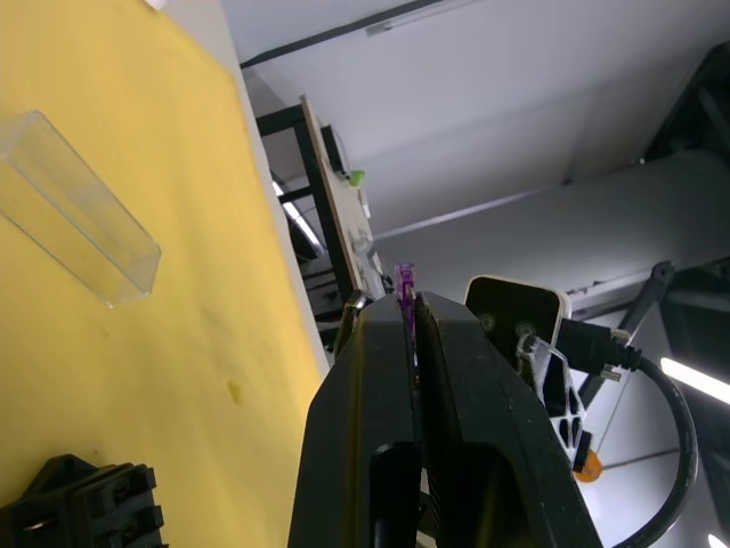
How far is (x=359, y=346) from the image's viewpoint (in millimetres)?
73

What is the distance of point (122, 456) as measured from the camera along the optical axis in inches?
8.04

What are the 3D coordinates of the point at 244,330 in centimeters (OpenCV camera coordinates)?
(-10.5, 5.1, 39.5)

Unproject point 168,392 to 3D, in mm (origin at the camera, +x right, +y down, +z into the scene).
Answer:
(-111, 68, 253)

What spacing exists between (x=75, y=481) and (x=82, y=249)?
11.0 centimetres

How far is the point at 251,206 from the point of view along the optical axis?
53.1cm

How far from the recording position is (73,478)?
163 millimetres

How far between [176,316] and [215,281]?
7.9 centimetres

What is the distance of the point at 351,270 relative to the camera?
4.271 feet

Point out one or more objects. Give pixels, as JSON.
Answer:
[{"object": "clear cover", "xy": [76, 207]}]

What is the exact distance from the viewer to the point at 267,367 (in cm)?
42.2

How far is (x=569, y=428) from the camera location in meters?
0.153

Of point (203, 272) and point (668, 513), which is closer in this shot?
point (668, 513)

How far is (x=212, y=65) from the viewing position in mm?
547

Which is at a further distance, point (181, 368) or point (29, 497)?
point (181, 368)

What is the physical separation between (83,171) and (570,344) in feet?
0.838

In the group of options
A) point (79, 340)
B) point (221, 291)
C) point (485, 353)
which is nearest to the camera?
point (485, 353)

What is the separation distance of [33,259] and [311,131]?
1.208m
